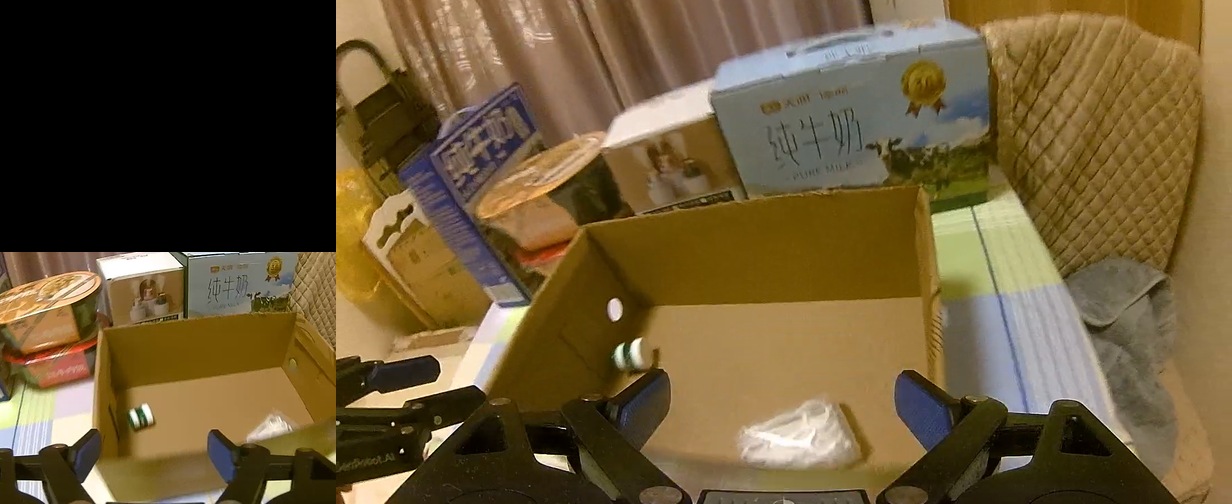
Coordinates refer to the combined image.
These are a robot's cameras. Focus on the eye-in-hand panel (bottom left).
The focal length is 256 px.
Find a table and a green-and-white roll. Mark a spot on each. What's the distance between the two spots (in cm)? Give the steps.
Table: at (48, 418), depth ≈ 41.0 cm
Green-and-white roll: at (142, 416), depth ≈ 38.9 cm
Offset across the image ≈ 16.5 cm
Depth offset = 41.0 − 38.9 = 2.1 cm
Total distance = √(offset across the image² + depth offset²) = √(16.5² + 2.1²) = 16.6 cm
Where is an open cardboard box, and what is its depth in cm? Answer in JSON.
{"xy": [195, 346], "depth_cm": 40.7}
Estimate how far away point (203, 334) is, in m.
0.391
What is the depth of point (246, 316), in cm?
37.9
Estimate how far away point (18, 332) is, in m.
0.344
